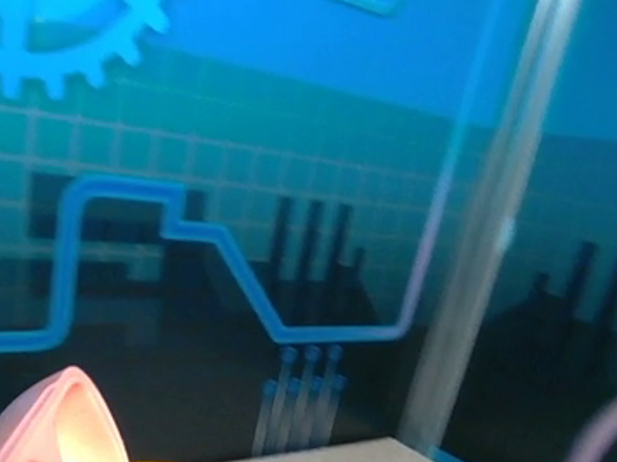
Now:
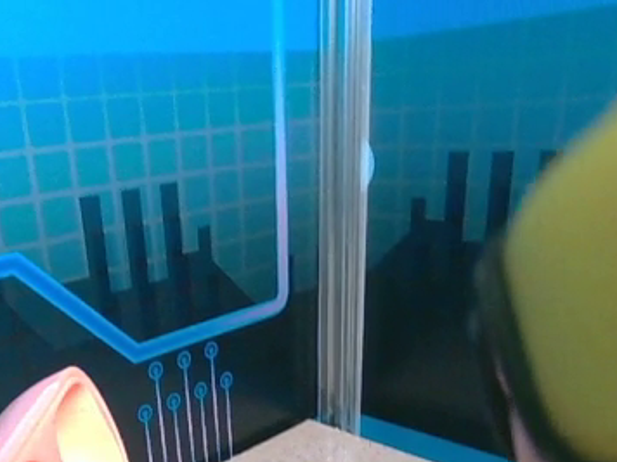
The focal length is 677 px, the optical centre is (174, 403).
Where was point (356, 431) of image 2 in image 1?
[430, 457]
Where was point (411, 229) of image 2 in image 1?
[530, 297]
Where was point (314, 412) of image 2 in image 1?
[395, 433]
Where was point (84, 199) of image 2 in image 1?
[282, 199]
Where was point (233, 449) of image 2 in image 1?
[329, 440]
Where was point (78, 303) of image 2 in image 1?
[252, 280]
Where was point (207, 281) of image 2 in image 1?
[349, 292]
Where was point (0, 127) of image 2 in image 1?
[243, 125]
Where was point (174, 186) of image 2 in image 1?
[349, 208]
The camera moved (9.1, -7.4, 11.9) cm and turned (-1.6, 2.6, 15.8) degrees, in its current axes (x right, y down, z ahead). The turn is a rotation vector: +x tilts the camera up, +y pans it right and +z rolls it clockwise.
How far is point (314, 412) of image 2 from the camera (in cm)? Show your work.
Match in image 1: (395, 433)
Lens distortion: small
Without the rotation = (395, 433) rotated by (1.6, -2.6, -15.8) degrees = (359, 358)
Parallax in y = 358 - 412 = -54 px
Pixels from centre = 358 - 403 = -45 px
Depth = (focal length * move down - pixels from centre * move ahead) / parallax = (677 * (-7.4) - (-45) * 11.9) / (-54) = (-5009.8 - (-535.5)) / (-54) = -4474.3 / (-54) = 82.9 cm
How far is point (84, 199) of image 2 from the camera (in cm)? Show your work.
Match in image 1: (282, 199)
Lens distortion: small
Without the rotation = (282, 199) rotated by (1.6, -2.6, -15.8) degrees = (190, 162)
Parallax in x = 190 - 84 = 106 px
Pixels from centre = 190 - 174 = 16 px
Depth = (focal length * move right - pixels from centre * move ahead) / parallax = (677 * 9.1 - 16 * 11.9) / 106 = (6160.7 - 190.4) / 106 = 5970.3 / 106 = 56.3 cm
